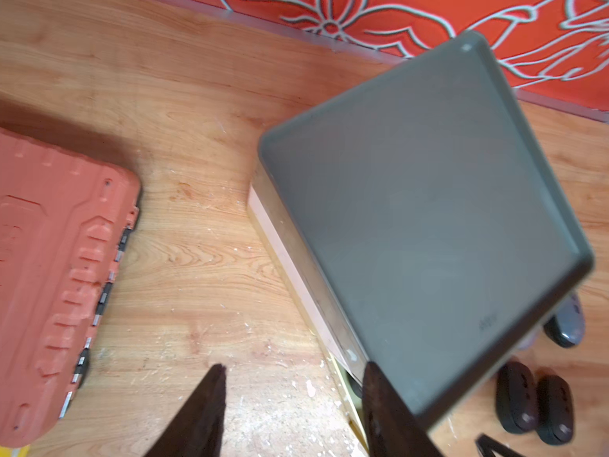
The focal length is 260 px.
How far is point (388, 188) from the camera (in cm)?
17.6
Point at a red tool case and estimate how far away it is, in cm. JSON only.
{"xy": [27, 212], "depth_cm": 26.0}
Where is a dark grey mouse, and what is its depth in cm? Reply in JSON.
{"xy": [564, 327], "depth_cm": 43.1}
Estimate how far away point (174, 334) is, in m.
0.330
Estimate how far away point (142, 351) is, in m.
0.321
